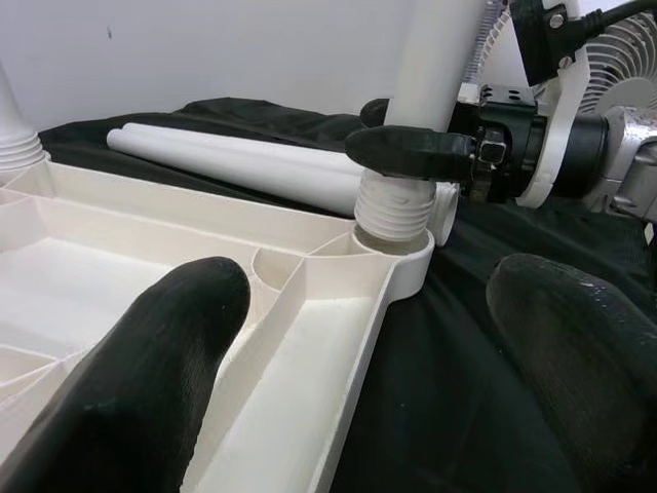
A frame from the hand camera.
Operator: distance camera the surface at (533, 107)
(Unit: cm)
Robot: 22.9 centimetres.
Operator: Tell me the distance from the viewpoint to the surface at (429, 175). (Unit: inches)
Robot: 9.1 inches.
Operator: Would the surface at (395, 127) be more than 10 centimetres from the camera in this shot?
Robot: Yes.
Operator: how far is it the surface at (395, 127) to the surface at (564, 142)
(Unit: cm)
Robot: 8.8 centimetres.
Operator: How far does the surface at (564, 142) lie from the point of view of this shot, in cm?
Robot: 21.8 centimetres.
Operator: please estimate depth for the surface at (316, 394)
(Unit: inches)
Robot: 8.6 inches.
